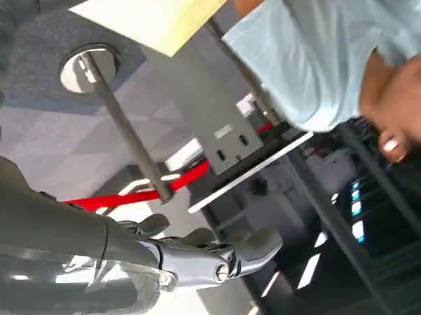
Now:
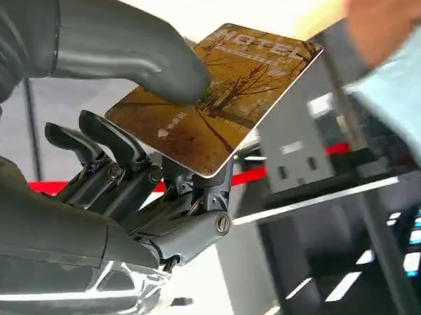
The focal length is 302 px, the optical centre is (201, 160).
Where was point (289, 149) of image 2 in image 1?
[221, 133]
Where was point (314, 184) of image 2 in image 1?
[250, 157]
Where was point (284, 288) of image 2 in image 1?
[256, 287]
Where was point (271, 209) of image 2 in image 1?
[219, 189]
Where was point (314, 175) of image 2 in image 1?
[248, 150]
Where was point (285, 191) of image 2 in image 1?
[228, 170]
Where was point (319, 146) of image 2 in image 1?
[246, 124]
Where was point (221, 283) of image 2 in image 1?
[195, 301]
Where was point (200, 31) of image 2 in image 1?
[114, 15]
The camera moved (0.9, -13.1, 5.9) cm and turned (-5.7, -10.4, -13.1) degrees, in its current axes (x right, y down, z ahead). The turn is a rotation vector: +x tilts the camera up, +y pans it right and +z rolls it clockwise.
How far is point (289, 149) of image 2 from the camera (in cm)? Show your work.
In image 1: (221, 133)
Lens distortion: small
With the camera's turn undone = (221, 133) rotated by (5.7, 10.4, 13.1) degrees = (287, 113)
Disparity in y = 113 - 149 = -36 px
Pixels from centre = 113 - 160 = -47 px
Depth = (focal length × move down - pixels from centre × move ahead) / disparity = (302 × (-13.1) - (-47) × 5.9) / (-36) = (-3956.2 - (-277.3)) / (-36) = -3678.9 / (-36) = 102.2 cm
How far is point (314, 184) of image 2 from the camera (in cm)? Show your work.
In image 1: (250, 157)
Lens distortion: small
With the camera's turn undone = (250, 157) rotated by (5.7, 10.4, 13.1) degrees = (311, 144)
Disparity in y = 144 - 184 = -40 px
Pixels from centre = 144 - 160 = -16 px
Depth = (focal length × move down - pixels from centre × move ahead) / disparity = (302 × (-13.1) - (-16) × 5.9) / (-40) = (-3956.2 - (-94.4)) / (-40) = -3861.8 / (-40) = 96.5 cm
